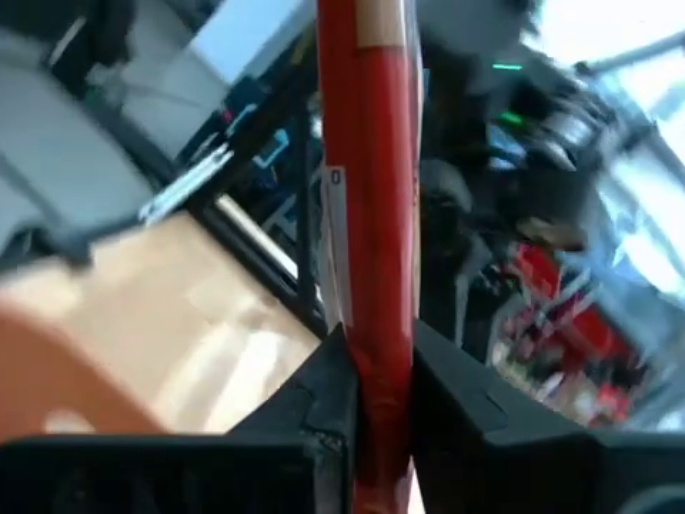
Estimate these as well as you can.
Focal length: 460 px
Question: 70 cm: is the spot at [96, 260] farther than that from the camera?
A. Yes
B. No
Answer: B. No

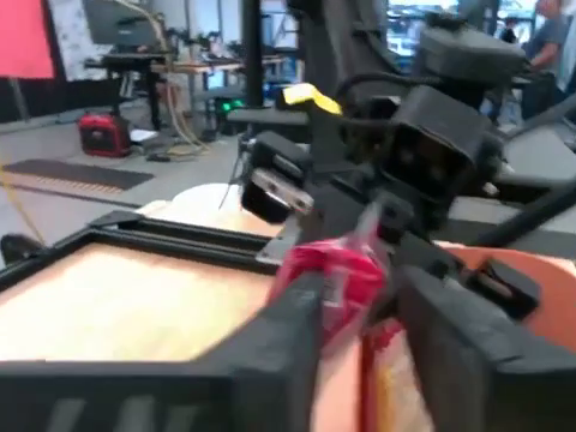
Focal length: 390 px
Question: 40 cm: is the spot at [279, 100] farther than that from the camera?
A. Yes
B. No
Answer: A. Yes

